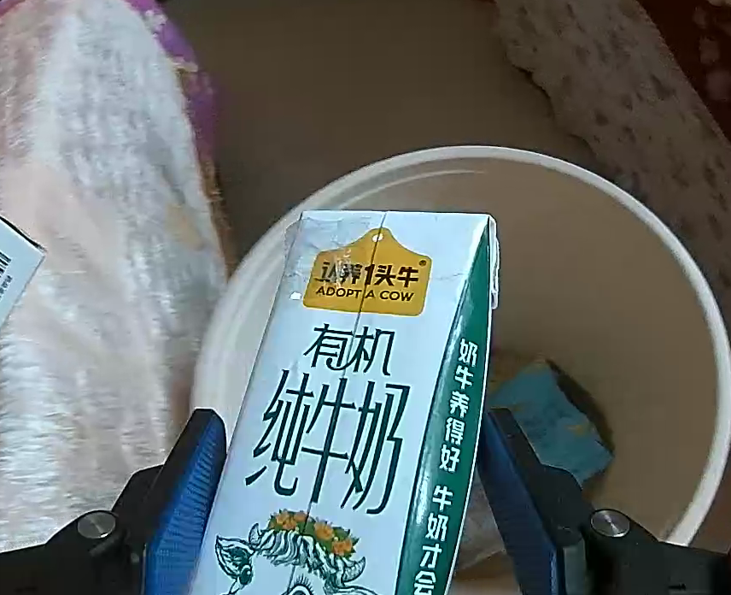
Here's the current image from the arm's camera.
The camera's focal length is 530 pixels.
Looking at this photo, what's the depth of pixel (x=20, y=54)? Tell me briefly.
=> Pixel (x=20, y=54) lies at roughly 371 mm from the camera.
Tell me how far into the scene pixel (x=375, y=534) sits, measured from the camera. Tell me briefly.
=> The camera is separated from pixel (x=375, y=534) by 86 mm.
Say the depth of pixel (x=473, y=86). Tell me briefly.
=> Looking through the camera, pixel (x=473, y=86) is about 858 mm away.
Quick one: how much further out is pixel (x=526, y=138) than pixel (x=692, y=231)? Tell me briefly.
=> Depth-wise, pixel (x=526, y=138) exceeds pixel (x=692, y=231) by 286 mm.
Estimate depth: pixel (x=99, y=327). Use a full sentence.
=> The distance between the camera and pixel (x=99, y=327) comes out to 261 mm.
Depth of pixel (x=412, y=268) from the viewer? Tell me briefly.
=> The scene depth at pixel (x=412, y=268) is 112 mm.
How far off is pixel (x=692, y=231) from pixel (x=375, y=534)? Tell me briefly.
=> The estimated distance from pixel (x=692, y=231) to pixel (x=375, y=534) is 544 mm.
